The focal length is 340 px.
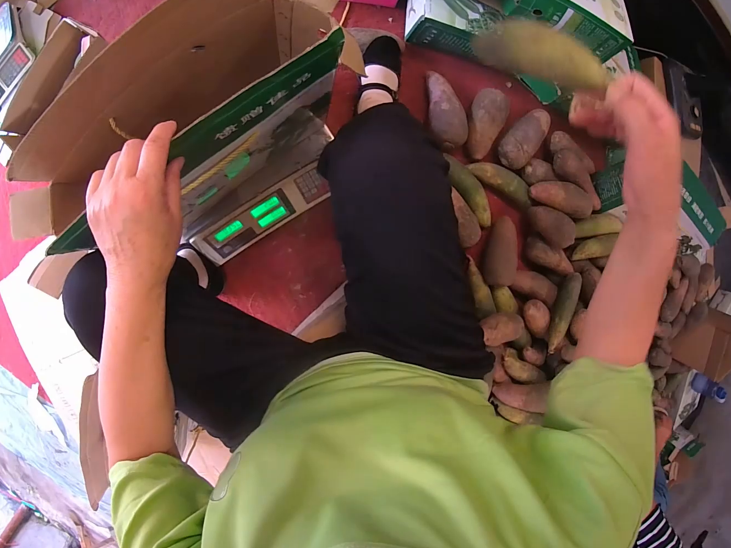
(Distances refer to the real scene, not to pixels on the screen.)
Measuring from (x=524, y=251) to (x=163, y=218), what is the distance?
2.422ft

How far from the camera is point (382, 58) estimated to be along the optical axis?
56.7 cm

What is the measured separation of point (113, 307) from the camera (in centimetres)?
21.0

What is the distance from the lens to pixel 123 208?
18.4 cm

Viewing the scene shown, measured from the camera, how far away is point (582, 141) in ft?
2.144

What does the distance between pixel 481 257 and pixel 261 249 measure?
0.488 m

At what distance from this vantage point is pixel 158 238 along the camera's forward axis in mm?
209

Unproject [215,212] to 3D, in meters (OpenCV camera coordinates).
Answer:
(-0.256, -0.108, 0.533)

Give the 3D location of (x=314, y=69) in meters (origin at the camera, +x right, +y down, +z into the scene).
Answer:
(-0.043, -0.192, 0.272)

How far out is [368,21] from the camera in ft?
2.003

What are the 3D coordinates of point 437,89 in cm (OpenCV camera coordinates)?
(16.0, -38.4, 62.1)

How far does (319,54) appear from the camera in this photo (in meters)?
0.235

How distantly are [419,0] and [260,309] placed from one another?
29.29 inches

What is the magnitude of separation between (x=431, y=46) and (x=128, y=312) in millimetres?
783

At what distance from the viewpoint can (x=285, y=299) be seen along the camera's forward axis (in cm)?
70.6

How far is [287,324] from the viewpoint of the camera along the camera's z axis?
719 mm

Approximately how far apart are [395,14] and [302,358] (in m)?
0.757
